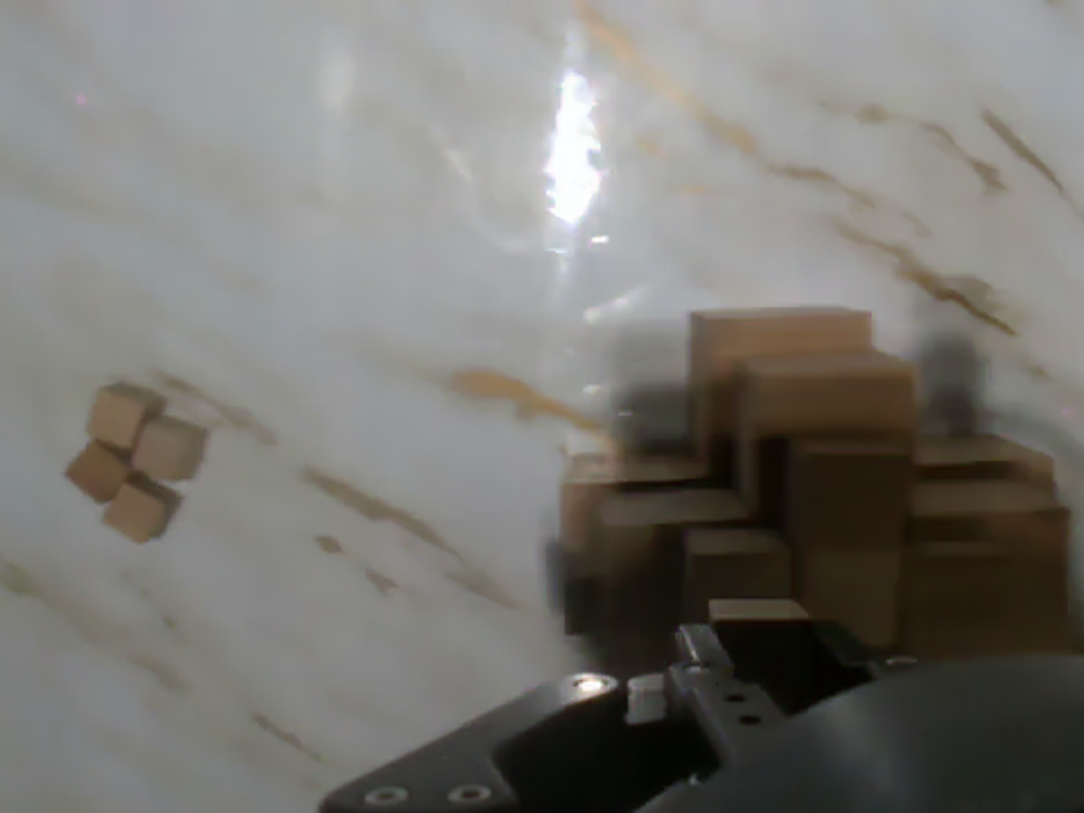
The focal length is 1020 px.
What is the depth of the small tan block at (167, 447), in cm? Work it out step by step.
Real size ≈ 2.6 cm
Endpoints: (141, 439), (203, 460)
Size in pixels = √((203 − 141)² + (460 − 439)²) = 65 px
Distance from the camera = focal length × real size / size in pixels = 1020 × 2.6 / 65 = 40.8 cm
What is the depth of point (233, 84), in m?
0.399
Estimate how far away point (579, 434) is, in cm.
42.0
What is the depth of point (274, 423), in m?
0.417
